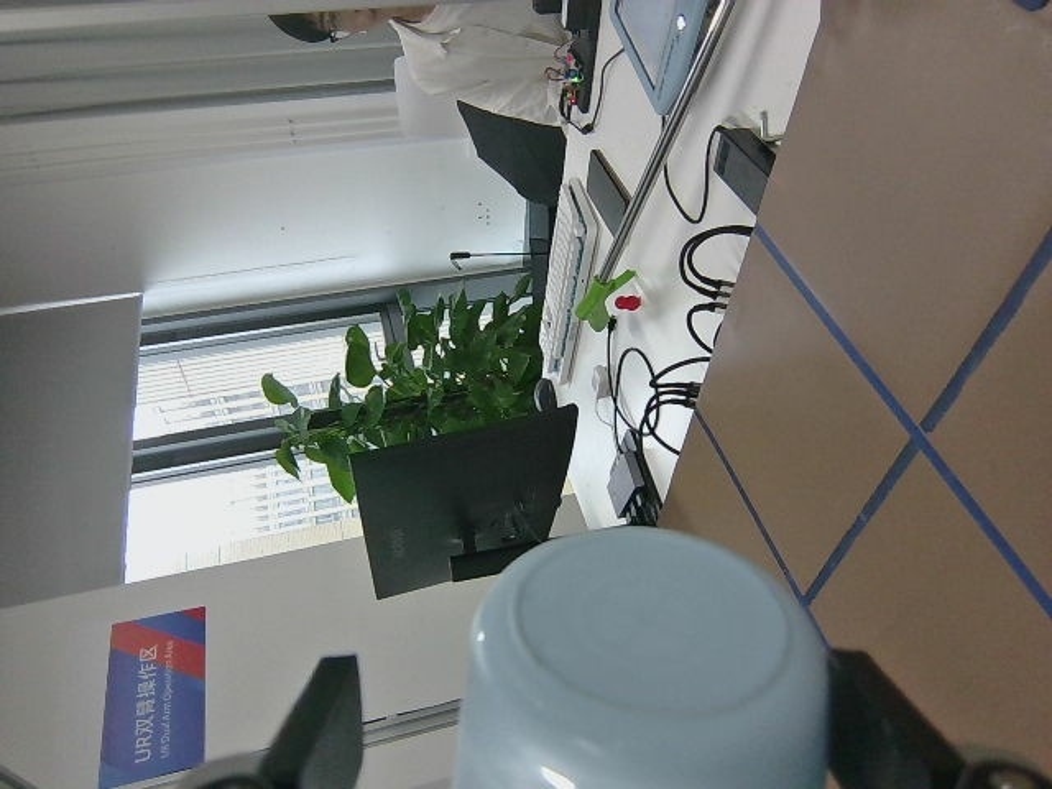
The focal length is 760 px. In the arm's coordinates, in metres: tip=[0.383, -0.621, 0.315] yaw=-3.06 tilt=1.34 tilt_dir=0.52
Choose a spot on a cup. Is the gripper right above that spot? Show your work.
Cup: at (643, 674)
Going straight down, the gripper lands at: (585, 669)
Gap right in the picture ≈ 0.017 m
Gap up in the picture ≈ 0.018 m
Picture right, in the arm's axes = (cos(yaw), sin(yaw)) = (cos(-3.06), sin(-3.06)) = (-0.997, -0.082)
Picture up, in the arm's axes = (-sin(yaw), cos(yaw)) = (0.082, -0.997)
Move = gap right · picture right + gap up · picture up = 0.017 · (-0.997, -0.082) + 0.018 · (0.082, -0.997) = (-0.015, -0.019) m
New position = tip + move = (0.383, -0.621) + (-0.015, -0.019) = (0.368, -0.640) m
Distance to move = √((-0.015)² + (-0.019)²) = 0.024 m
Lined up (within 0.02 m)? 0.024 ≥ 0.02, so no
